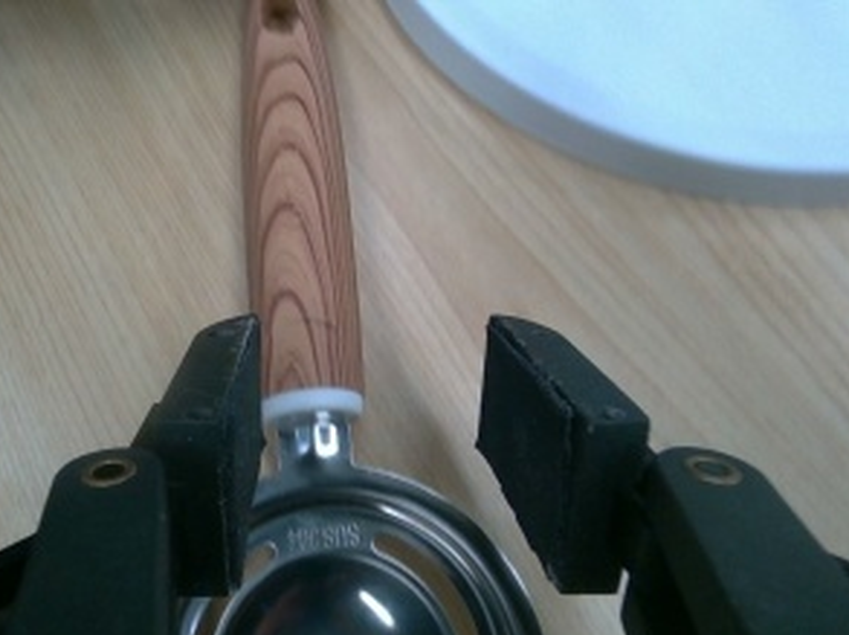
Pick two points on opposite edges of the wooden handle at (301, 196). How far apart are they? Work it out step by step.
True span: about 2.2 cm
Endpoints: (245, 202), (346, 193)
Span in pixels = sqrt((346 - 245)^2 + (202 - 193)^2) = 101 px
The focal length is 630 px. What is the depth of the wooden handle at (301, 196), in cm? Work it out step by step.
Depth = focal length * true span / span in pixels = 630 * 2.2 / 101 = 13.7 cm
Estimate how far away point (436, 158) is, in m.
0.15
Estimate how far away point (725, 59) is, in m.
0.15
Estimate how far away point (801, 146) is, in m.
0.14
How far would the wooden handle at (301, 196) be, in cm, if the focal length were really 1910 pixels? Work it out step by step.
Depth = focal length * true span / span in pixels = 1910 * 2.2 / 101 = 41.6 cm
